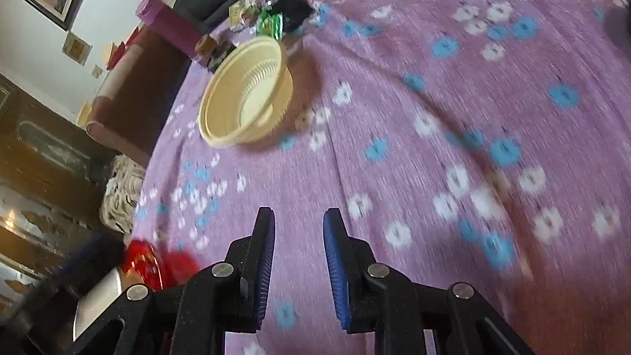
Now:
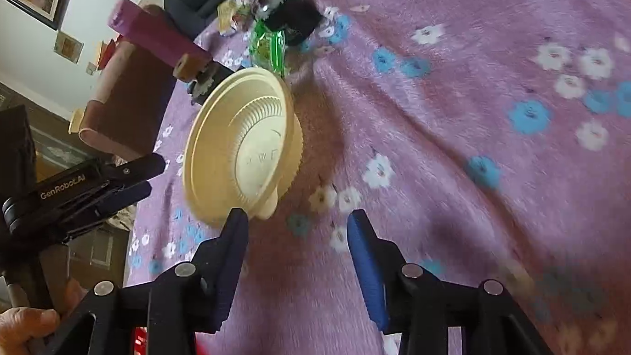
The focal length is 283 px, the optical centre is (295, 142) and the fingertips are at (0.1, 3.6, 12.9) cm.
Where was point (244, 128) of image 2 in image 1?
[248, 87]
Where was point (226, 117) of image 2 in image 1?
[236, 79]
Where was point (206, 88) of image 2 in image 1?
[220, 60]
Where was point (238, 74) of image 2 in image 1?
[247, 43]
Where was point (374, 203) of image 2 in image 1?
[339, 113]
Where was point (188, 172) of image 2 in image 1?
[202, 118]
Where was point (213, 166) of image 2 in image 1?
[222, 114]
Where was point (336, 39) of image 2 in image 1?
[320, 23]
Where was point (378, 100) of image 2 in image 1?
[345, 52]
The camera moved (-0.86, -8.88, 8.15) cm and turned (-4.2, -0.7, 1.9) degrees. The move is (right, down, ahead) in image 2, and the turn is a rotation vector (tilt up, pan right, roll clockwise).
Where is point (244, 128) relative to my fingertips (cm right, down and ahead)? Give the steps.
Same point in image 1: (248, 87)
Lens distortion: small
With the camera's turn undone = (248, 87) rotated by (4.2, 0.7, -1.9) degrees = (249, 67)
Shift in y = 67 − 128 = -61 px
Pixels from centre = 67 − 142 = -75 px
Depth = (focal length × move down − pixels from centre × move ahead) ÷ shift = (283 × (-8.88) − (-75) × 8.15) ÷ (-61) = (-2513.04 − (-611.25)) ÷ (-61) = -1901.79 ÷ (-61) = 31.2 cm
Right of the camera = (x − centre x) × depth ÷ focal length = (244 − 295) × 31.2 ÷ 283 = -5.6 cm
Down from the camera = (y − centre y) × depth ÷ focal length = (128 − 142) × 31.2 ÷ 283 = -1.5 cm
Offset = (right, down, depth) − fingertips = (-5.6, -1.5, 31.2) − (0.1, 3.6, 12.9) = (-5.7, -5.1, 18.3) cm
Between the fingers? no
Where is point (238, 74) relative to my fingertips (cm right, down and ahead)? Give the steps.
Same point in image 1: (247, 43)
Lens distortion: too large to triangulate
Depth ≈ 26.4 cm
Right of the camera ≈ -5.6 cm
Down from the camera ≈ -6.5 cm
Offset = (right, down, depth) − fingertips = (-5.6, -6.5, 26.4) − (0.1, 3.6, 12.9) = (-5.7, -10.1, 13.5) cm
Between the fingers? no
